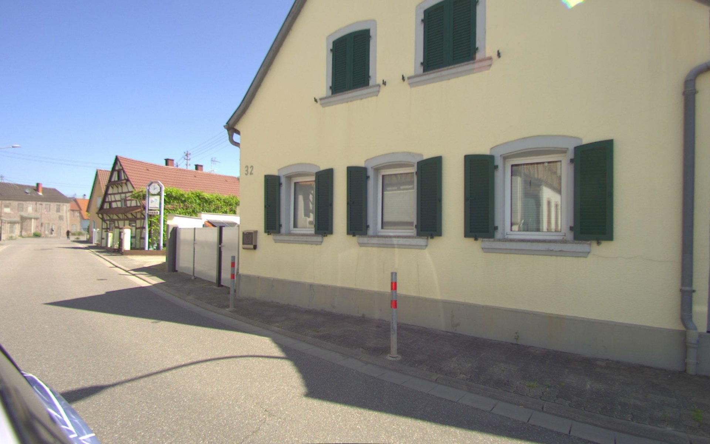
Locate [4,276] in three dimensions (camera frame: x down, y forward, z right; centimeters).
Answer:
(140, 945, -884)

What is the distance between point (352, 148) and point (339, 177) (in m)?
0.56

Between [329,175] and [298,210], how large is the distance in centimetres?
130

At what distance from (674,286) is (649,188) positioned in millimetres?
1100

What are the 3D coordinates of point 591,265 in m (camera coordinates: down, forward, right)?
(0.53, 4.55, 2.98)

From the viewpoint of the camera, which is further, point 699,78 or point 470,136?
point 470,136

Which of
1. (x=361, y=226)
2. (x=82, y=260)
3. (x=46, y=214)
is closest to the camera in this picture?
(x=361, y=226)

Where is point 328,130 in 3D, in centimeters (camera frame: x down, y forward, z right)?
(-167, 697, -40)

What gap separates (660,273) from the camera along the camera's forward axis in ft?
13.7

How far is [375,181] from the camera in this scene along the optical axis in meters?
6.53

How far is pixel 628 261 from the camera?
4.35 metres

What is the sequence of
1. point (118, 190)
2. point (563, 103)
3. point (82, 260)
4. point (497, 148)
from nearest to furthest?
1. point (563, 103)
2. point (497, 148)
3. point (82, 260)
4. point (118, 190)

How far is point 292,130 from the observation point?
7465mm

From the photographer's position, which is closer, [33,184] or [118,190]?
[118,190]

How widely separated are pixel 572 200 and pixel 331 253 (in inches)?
154

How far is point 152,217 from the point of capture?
27.9 metres

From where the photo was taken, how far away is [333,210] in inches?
269

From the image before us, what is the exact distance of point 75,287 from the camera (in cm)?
800

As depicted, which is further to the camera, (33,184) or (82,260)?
(33,184)

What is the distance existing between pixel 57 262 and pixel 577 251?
16.3 metres

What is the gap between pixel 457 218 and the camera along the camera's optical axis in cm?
552

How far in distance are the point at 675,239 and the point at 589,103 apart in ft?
5.98

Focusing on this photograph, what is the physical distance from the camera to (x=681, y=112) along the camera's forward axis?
412 centimetres
